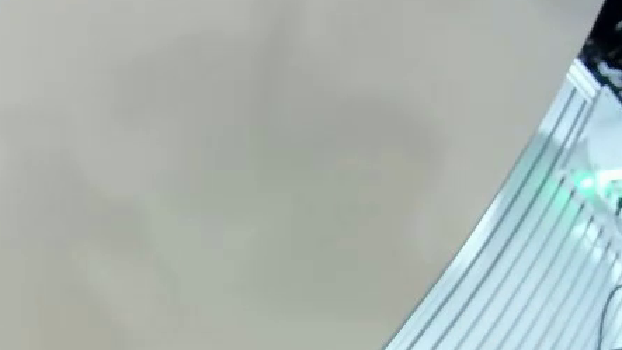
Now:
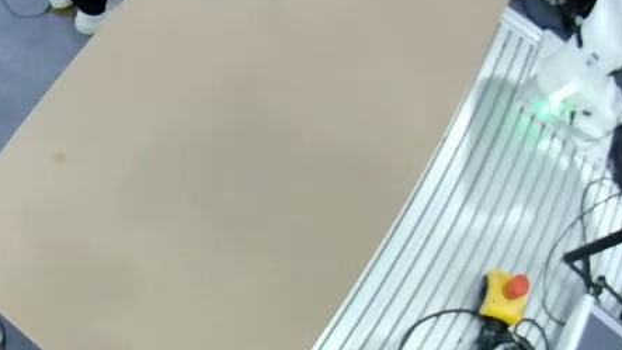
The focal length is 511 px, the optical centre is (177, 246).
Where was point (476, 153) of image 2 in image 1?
[502, 227]
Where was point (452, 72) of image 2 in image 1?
[508, 124]
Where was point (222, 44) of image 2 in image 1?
[194, 18]
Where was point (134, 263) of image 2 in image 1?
[10, 331]
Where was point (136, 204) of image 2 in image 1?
[25, 243]
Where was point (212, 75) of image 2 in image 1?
[171, 62]
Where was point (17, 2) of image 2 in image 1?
out of view
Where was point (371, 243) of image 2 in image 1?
out of view
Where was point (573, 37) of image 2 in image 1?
out of view
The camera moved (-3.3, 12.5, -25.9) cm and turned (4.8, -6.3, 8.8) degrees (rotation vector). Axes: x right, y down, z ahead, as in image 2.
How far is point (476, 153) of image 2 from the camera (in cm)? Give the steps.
In image 1: (502, 227)
Lens distortion: too large to triangulate
Depth by eye: about 85.5 cm
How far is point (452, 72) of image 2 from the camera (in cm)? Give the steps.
In image 1: (508, 124)
Lens distortion: too large to triangulate
Depth by eye: about 74.9 cm
